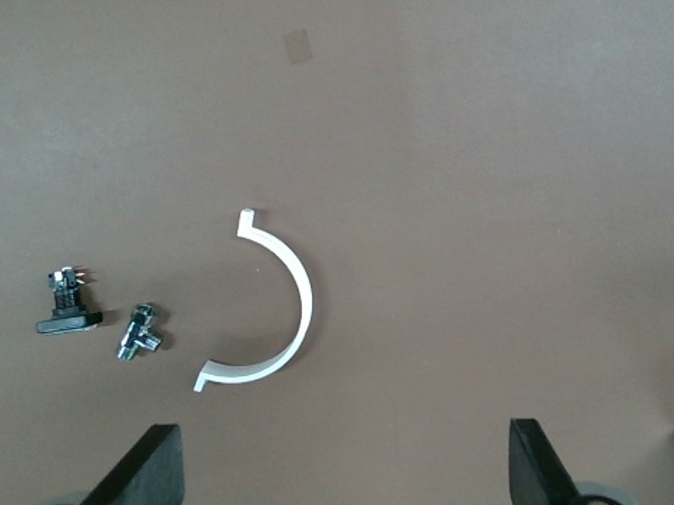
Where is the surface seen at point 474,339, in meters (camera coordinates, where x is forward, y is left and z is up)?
(0.569, -0.142, -0.090)

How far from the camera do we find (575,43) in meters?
0.51

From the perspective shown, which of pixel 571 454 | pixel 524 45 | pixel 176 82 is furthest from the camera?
pixel 571 454

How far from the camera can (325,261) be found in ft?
1.86

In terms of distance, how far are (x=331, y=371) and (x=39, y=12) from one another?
45.7 cm

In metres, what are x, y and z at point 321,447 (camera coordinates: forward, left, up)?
(0.607, 0.016, -0.208)

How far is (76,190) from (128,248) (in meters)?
0.08

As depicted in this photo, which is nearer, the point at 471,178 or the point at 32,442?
the point at 471,178

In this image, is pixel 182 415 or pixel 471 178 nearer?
pixel 471 178

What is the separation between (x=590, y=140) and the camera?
52.0 cm

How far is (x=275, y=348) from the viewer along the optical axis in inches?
23.27

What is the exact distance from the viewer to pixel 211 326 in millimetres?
593

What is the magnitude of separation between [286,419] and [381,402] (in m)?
0.10

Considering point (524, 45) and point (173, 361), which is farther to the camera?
point (173, 361)

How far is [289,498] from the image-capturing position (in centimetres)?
62.2

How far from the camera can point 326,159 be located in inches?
21.61

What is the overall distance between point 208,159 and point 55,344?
0.26 meters

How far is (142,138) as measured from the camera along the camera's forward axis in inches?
22.12

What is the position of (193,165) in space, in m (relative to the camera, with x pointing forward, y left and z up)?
(0.562, 0.142, 0.088)

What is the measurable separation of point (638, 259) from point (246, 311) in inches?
15.90

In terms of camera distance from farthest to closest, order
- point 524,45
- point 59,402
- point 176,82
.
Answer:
1. point 59,402
2. point 176,82
3. point 524,45

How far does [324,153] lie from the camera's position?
54.8cm

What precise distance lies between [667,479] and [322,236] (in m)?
0.45
